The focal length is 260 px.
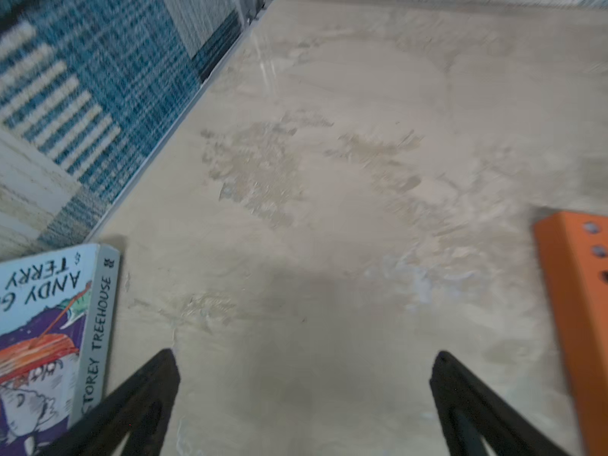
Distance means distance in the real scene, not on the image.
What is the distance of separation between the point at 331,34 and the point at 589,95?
0.279 metres

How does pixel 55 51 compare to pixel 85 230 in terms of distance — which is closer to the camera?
pixel 55 51

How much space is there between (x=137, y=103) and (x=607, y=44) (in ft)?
1.684

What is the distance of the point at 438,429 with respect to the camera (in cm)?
13.7

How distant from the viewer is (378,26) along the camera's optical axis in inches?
12.63

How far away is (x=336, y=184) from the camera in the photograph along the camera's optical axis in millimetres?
218

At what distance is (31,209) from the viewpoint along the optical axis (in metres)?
0.228

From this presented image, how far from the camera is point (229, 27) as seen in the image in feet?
1.206

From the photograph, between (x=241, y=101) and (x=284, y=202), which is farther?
(x=241, y=101)

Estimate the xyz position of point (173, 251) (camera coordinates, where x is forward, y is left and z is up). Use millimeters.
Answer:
(210, 106, -18)

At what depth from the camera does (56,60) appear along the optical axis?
217 mm

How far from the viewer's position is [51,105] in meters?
0.222

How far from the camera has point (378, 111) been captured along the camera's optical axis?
0.251 meters

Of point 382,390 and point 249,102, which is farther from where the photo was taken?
point 249,102

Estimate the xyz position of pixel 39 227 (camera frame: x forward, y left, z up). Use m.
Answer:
(0.236, 0.238, 0.001)

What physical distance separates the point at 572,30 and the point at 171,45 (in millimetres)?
468

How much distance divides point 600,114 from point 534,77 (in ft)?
0.211
